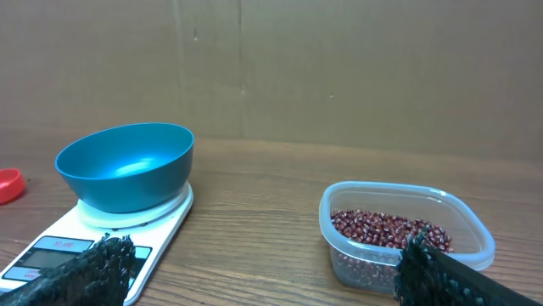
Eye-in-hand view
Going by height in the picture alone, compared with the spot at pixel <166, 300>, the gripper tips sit higher.
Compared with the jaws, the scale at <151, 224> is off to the left.
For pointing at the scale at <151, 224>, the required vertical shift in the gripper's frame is down.
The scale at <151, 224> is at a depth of 34.0 cm.
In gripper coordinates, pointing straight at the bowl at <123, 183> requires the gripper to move down.
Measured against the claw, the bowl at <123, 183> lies left.
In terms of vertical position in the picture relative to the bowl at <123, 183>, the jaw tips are further down.
